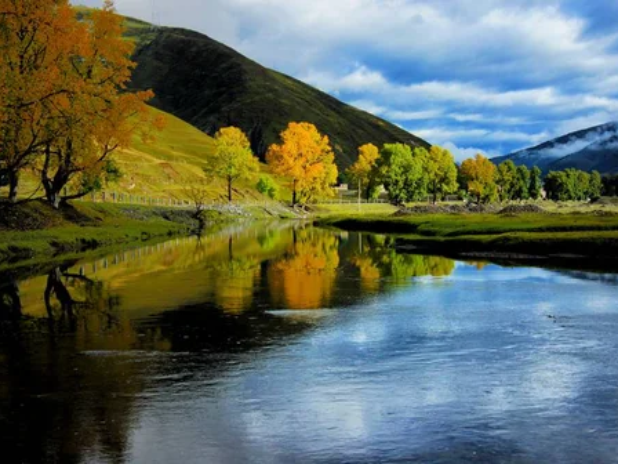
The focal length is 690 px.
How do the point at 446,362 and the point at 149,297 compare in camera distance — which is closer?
the point at 446,362

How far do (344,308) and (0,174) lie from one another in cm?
4009

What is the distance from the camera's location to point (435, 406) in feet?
45.6

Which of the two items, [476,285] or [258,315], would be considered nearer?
[258,315]

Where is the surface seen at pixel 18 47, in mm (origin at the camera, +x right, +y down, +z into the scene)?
(-20143, -12799, 49179)

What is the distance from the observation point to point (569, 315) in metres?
25.5

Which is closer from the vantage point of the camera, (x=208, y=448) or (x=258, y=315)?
(x=208, y=448)

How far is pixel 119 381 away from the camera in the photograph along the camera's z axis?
1619 centimetres

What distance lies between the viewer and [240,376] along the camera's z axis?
54.8 ft

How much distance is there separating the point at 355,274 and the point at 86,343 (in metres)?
22.8

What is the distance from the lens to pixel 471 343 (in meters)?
20.4

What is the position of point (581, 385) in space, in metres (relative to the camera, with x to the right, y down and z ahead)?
(6.16, 3.48, 15.34)

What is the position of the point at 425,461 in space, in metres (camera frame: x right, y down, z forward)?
(1.87, 3.68, 10.98)

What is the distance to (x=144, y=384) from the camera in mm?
15982

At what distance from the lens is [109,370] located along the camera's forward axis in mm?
17310

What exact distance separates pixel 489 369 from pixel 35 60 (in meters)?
44.2

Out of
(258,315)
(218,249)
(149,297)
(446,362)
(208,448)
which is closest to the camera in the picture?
(208,448)

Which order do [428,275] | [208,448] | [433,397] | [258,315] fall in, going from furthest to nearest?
[428,275], [258,315], [433,397], [208,448]

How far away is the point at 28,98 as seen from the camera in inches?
1812

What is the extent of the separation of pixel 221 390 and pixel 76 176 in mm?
70721

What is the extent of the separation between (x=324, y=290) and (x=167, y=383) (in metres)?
18.2

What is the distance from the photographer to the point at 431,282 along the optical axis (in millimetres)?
36864

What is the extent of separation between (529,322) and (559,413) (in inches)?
431
